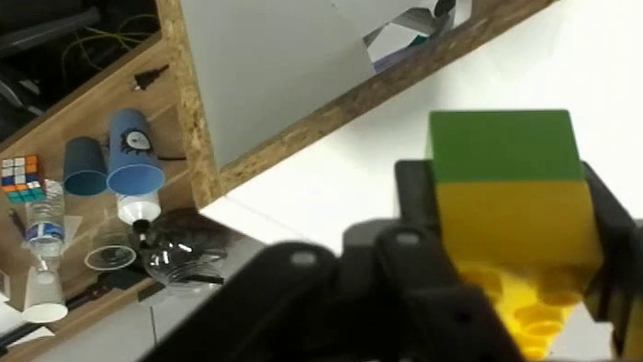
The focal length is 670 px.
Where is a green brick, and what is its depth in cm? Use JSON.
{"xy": [490, 146], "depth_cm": 16.0}
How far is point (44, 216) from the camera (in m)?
1.210
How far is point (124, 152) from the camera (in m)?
1.107
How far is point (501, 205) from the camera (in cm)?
15.0
